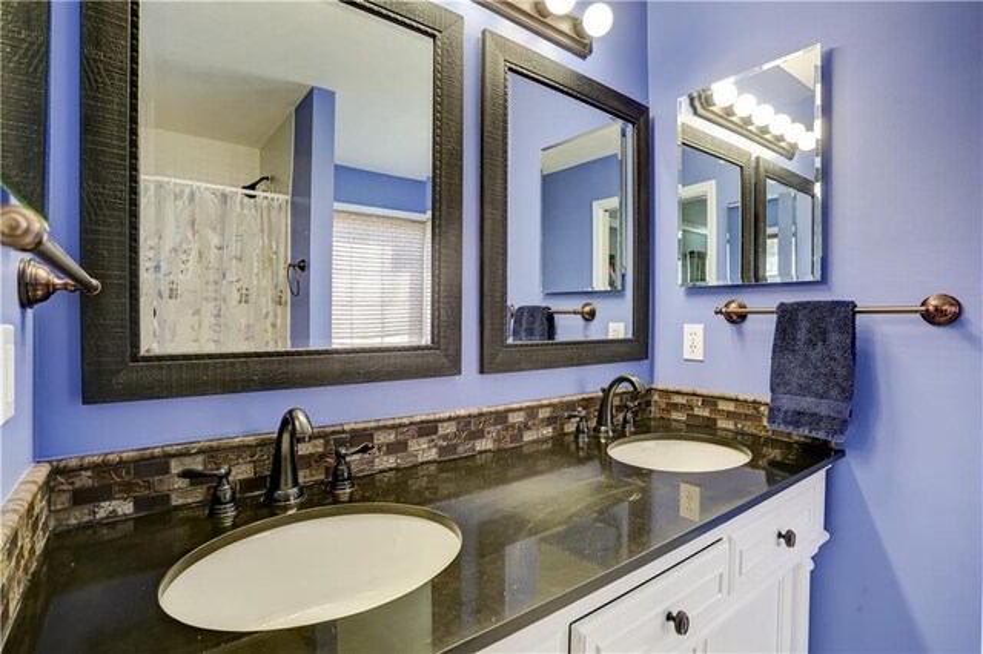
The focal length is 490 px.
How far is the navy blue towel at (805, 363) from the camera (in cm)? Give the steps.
Opposite edges: (817, 300), (810, 436)
Physical span ≈ 37.1 cm
Apparent span = sqrt((817 - 810)^2 + (436 - 300)^2) = 136 px
Distance = focal length * physical span / apparent span = 490 * 37.1 / 136 = 133.7 cm
